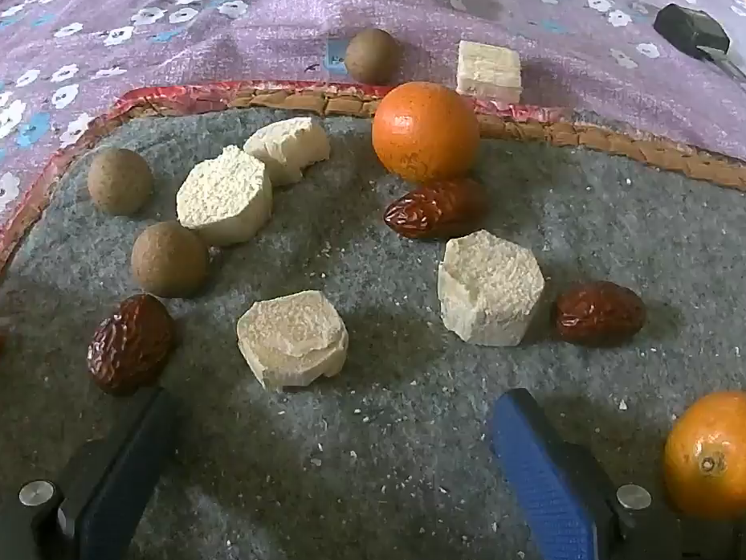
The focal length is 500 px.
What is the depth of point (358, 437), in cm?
11.6
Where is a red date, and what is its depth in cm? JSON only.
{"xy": [436, 209], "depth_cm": 14.8}
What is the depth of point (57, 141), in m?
0.20
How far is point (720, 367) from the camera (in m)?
0.12
